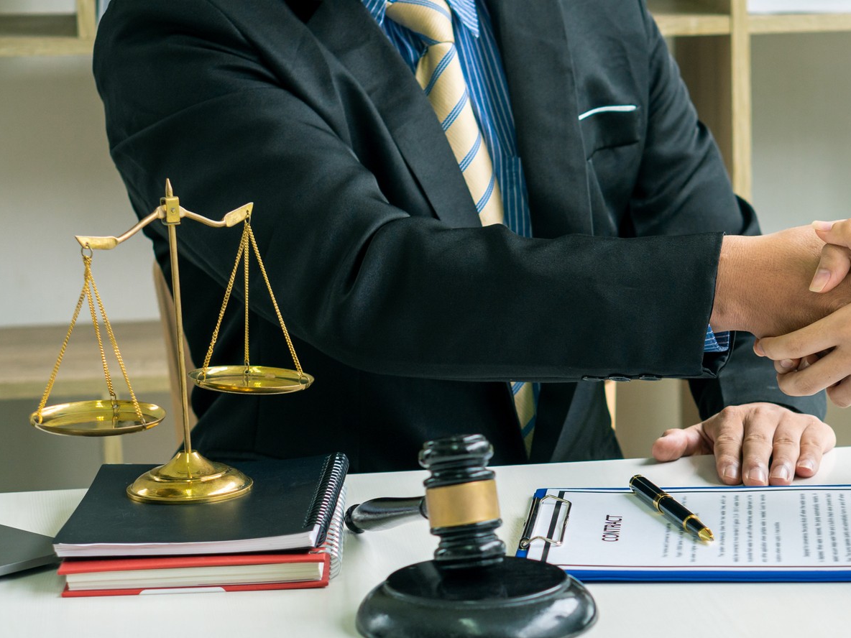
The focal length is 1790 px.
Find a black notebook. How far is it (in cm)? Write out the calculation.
Position in the image: (215, 525)
Edge pixels: (55, 536), (340, 494)
Span in the image = √((340 − 55)² + (536 − 494)²) = 288 px
Real span ≈ 15.8 cm
Distance = focal length × real span / span in the image = 1790 × 15.8 / 288 = 98.2 cm
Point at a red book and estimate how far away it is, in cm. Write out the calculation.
Position in the image: (207, 570)
Edge pixels: (66, 582), (340, 560)
Span in the image = √((340 − 66)² + (582 − 560)²) = 275 px
Real span ≈ 14.8 cm
Distance = focal length × real span / span in the image = 1790 × 14.8 / 275 = 96.3 cm
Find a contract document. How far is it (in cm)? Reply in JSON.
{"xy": [788, 536], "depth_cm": 103.1}
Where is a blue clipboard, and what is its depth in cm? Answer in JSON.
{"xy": [777, 576], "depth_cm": 96.6}
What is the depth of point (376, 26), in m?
1.33
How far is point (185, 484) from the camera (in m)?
1.02
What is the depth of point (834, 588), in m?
0.96
